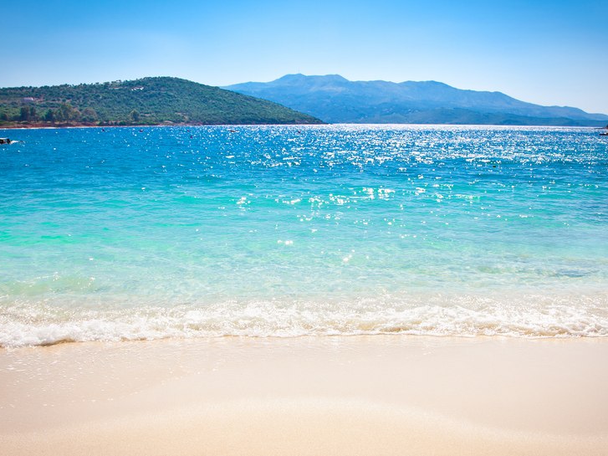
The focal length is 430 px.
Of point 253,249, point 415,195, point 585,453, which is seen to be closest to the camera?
point 585,453

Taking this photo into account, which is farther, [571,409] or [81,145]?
[81,145]

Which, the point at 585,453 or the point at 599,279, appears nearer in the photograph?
the point at 585,453

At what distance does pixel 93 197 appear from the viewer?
70.7 ft

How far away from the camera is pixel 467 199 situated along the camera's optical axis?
69.4 feet

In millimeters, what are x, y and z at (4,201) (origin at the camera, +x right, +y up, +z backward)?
(-13910, 1248, -20526)

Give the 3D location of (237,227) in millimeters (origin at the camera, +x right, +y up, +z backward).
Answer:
(-2249, 30, -14605)

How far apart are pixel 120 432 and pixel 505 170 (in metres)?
41.2

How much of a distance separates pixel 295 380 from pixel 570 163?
5336 centimetres

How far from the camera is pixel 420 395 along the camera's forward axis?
479cm

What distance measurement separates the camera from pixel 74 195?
22439 mm

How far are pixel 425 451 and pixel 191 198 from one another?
18.9 metres

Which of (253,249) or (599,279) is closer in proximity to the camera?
(599,279)

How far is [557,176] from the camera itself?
3344 cm

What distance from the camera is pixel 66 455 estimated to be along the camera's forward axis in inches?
159

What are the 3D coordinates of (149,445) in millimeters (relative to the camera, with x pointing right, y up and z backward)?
(-1451, -2047, -4094)

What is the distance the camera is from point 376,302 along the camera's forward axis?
7.73 m

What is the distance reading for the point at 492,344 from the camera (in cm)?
605

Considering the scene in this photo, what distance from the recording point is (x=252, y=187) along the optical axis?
26213mm

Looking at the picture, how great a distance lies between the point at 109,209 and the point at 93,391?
47.6 ft

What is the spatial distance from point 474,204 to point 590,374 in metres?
15.3

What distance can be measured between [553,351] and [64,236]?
13139mm

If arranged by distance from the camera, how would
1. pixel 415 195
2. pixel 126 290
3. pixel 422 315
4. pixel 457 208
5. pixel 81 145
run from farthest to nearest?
pixel 81 145 > pixel 415 195 > pixel 457 208 > pixel 126 290 > pixel 422 315
